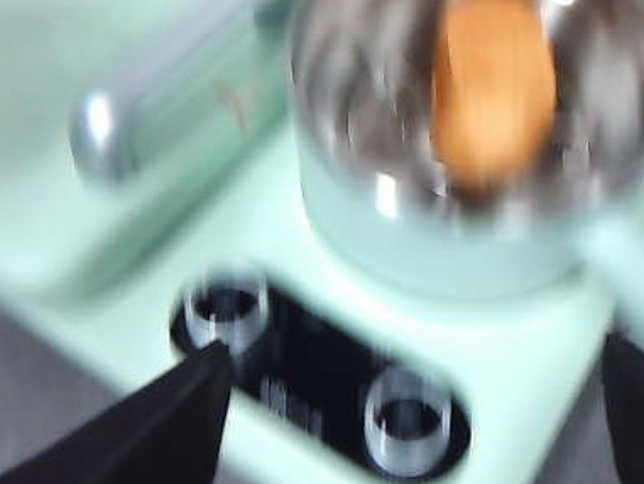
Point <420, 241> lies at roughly two hundred seventy-three millimetres from the camera.
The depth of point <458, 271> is two hundred eighty-seven millimetres.
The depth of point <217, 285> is three hundred seventeen millimetres.
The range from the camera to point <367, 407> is two hundred ninety-four millimetres.
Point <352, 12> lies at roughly three hundred fifteen millimetres from the camera.
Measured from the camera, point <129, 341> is three hundred twenty-eight millimetres away.
